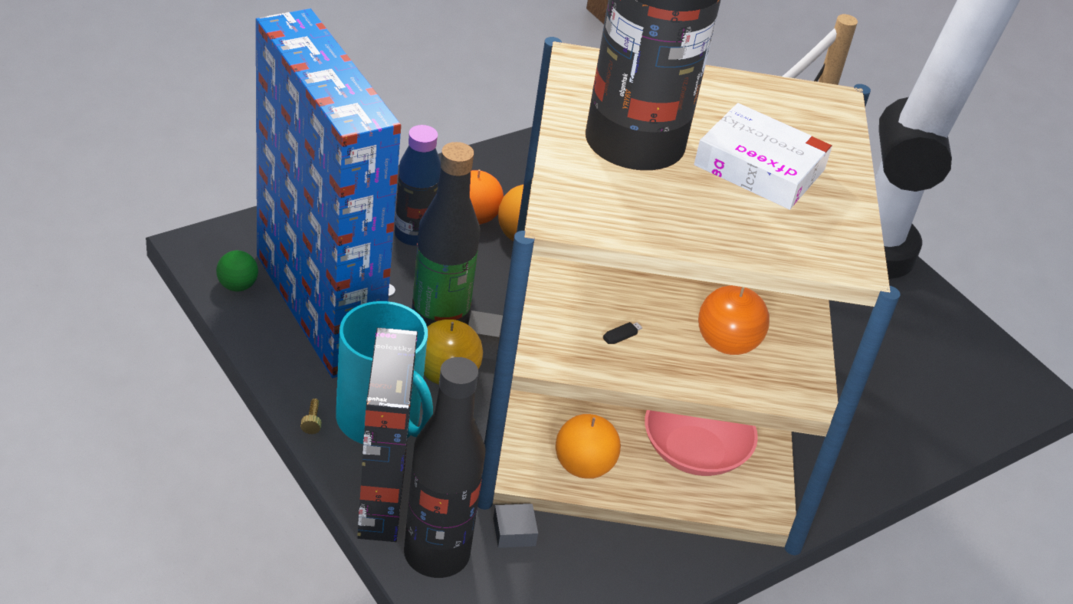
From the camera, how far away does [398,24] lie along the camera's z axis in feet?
10.33

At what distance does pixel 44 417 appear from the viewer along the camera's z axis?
2.23 m

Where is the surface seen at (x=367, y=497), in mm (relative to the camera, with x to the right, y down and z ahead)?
(-147, 171, 1297)

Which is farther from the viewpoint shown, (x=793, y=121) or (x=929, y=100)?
(x=929, y=100)

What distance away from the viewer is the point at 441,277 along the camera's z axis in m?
1.46

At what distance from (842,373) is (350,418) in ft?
1.73

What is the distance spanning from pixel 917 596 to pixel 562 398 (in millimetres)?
951

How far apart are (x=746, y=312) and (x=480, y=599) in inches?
13.45

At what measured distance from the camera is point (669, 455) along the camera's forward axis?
1427mm

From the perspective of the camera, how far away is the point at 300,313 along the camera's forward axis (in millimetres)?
1515

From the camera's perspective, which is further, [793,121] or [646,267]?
[793,121]

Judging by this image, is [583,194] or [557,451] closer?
[583,194]

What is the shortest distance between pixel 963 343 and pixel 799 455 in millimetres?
281

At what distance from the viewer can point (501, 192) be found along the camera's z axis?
1.66 m

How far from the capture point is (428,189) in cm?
159.3

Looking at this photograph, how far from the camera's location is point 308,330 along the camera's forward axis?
150.5cm

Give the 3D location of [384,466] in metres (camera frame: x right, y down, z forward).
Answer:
(-0.130, 0.140, 1.269)
